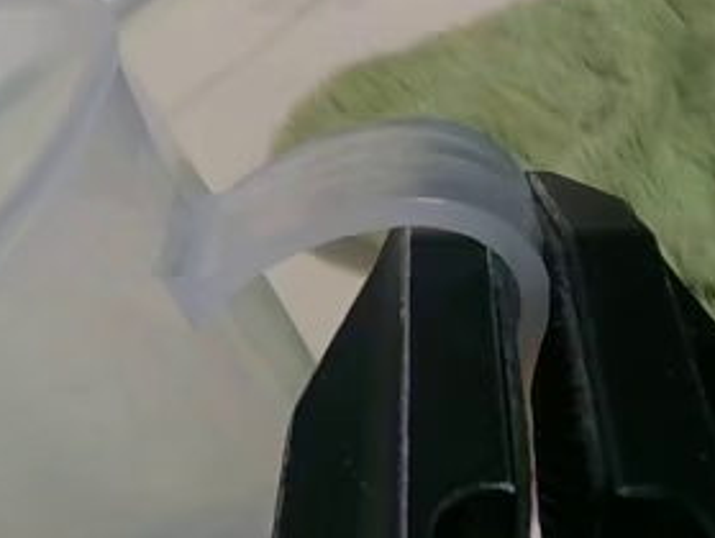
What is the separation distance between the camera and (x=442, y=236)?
79 mm

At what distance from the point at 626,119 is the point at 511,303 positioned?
12.5cm

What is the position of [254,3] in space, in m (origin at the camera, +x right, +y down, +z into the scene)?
(-0.038, -0.099, 0.371)

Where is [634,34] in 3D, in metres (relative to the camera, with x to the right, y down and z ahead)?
(0.058, -0.049, 0.205)

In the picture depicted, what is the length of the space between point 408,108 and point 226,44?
0.145 m

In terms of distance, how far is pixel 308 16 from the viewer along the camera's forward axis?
1.139 feet

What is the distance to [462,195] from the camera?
0.266 feet

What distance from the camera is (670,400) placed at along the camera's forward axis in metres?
0.065

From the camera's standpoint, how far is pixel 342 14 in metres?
0.339

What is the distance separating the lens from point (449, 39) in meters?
0.236

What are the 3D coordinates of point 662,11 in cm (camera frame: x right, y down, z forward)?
(6.3, -5.3, 20.5)

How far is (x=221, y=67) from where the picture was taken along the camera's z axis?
0.339 meters

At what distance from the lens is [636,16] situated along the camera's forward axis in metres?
0.206

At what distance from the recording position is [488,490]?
6.2 centimetres
